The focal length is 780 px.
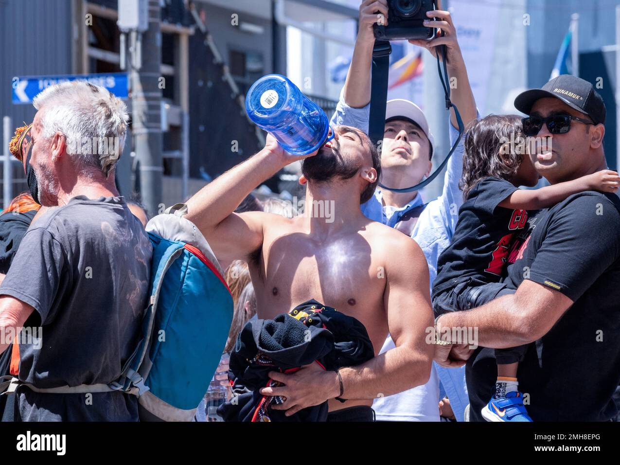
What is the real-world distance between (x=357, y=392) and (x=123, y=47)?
5518mm

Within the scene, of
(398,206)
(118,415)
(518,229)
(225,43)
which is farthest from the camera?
(225,43)

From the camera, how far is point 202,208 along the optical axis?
298cm

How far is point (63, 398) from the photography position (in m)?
2.47

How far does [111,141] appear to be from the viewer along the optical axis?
2635mm

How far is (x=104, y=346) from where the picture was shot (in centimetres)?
245

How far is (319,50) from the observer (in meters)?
22.0

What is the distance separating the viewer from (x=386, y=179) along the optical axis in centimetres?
426

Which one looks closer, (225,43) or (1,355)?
(1,355)

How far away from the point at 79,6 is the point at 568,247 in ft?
42.8

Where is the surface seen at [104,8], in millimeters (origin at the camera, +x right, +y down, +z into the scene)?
(-3826, -4165, 14499)

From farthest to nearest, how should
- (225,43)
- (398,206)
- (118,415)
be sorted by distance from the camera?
(225,43) → (398,206) → (118,415)

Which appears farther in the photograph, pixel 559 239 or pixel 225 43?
pixel 225 43

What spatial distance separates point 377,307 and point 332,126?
84cm

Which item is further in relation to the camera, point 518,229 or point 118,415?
point 518,229

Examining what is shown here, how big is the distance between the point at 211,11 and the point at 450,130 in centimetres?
1486

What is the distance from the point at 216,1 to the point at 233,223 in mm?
15163

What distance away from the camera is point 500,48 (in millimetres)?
21683

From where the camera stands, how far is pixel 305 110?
2859mm

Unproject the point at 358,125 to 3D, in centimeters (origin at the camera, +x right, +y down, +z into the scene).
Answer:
(22, -49, 357)

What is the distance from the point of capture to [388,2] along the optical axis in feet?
11.0

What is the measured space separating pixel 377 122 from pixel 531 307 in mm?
1181

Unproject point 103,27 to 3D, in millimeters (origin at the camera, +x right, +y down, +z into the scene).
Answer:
(-3971, -3948, 15015)
